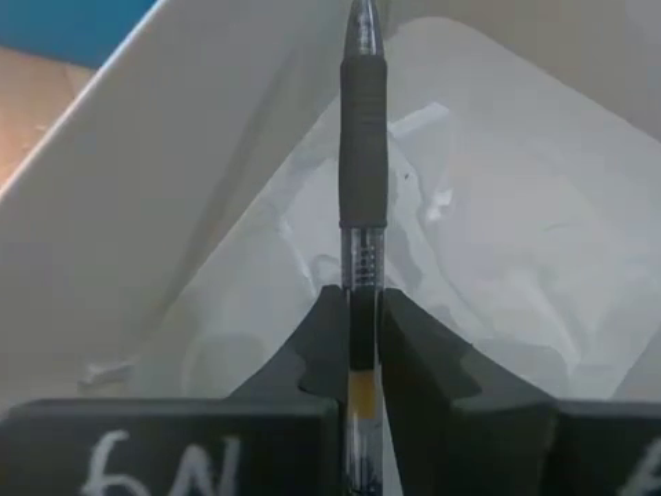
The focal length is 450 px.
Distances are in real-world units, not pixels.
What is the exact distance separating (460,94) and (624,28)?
4.7 centimetres

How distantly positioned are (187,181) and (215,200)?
0.72 inches

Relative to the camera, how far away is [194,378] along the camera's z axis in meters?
0.142

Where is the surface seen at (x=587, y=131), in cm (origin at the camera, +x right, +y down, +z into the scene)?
(8.4, -3.8, 14.8)

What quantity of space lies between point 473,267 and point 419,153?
4.1cm

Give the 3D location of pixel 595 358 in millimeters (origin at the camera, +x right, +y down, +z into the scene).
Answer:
(80, 34, 137)

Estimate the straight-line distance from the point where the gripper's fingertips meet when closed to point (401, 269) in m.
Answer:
0.040

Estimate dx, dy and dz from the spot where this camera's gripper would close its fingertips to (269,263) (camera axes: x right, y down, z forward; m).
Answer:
(-0.027, -0.013, 0.037)

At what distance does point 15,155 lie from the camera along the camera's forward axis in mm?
159

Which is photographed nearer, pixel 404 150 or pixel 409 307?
pixel 409 307

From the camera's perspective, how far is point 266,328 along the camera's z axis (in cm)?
14.3

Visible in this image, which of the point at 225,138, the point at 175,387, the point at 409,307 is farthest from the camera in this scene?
the point at 175,387

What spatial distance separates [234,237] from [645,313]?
13.0cm

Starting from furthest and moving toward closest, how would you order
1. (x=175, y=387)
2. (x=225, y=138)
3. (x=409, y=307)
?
(x=175, y=387)
(x=225, y=138)
(x=409, y=307)

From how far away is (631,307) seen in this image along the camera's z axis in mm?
139

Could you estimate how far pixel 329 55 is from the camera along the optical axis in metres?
0.134

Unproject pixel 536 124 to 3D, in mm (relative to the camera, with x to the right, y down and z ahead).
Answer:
(68, -41, 149)

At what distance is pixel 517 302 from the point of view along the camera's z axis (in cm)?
14.2

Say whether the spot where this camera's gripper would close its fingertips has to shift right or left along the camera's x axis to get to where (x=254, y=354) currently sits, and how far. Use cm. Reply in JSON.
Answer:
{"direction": "left", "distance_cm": 3.1}

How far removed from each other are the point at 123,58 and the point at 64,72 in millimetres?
114

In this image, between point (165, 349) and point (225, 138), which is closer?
point (225, 138)

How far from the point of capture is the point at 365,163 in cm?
9.2

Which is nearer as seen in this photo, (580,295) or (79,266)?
(79,266)

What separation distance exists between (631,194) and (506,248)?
0.044 meters

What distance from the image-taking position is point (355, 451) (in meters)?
0.092

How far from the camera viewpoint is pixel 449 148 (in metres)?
0.149

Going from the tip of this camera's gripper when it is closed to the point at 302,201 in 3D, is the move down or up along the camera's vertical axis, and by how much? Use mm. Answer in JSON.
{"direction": "up", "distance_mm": 33}
